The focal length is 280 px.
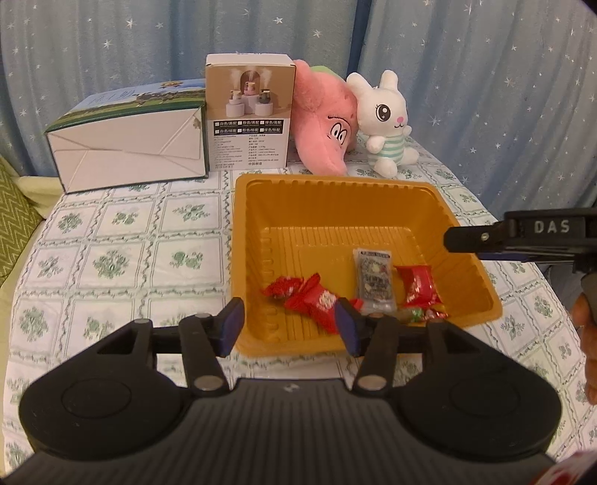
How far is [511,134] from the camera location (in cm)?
63.3

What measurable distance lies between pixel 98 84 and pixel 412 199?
0.841 metres

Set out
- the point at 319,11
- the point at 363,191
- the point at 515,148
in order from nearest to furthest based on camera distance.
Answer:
the point at 363,191 < the point at 319,11 < the point at 515,148

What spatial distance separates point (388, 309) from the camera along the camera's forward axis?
263 millimetres

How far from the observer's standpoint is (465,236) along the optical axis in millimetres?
172

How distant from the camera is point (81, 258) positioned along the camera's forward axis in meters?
0.282

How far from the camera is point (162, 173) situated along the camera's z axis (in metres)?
0.397

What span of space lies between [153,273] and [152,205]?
0.413 ft

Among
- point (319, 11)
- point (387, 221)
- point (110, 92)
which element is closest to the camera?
point (387, 221)

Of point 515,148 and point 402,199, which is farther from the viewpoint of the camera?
point 515,148

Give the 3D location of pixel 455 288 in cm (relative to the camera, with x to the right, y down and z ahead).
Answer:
(19.5, 6.2, 28.4)

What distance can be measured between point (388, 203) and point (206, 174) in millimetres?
278

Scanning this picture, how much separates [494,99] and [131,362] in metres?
0.932

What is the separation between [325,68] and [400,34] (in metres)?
0.244

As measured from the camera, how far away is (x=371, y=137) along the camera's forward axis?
444mm

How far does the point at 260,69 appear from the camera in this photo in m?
0.343

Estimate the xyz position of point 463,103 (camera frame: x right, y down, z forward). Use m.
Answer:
(0.499, -0.380, 0.622)

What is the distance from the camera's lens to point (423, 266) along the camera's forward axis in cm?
30.5

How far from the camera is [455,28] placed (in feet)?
1.554

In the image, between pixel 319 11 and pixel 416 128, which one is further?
pixel 416 128

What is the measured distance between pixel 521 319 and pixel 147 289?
0.489 metres

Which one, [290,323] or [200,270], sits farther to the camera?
[200,270]

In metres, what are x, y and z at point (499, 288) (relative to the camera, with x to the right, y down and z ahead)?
(0.308, 0.077, 0.319)
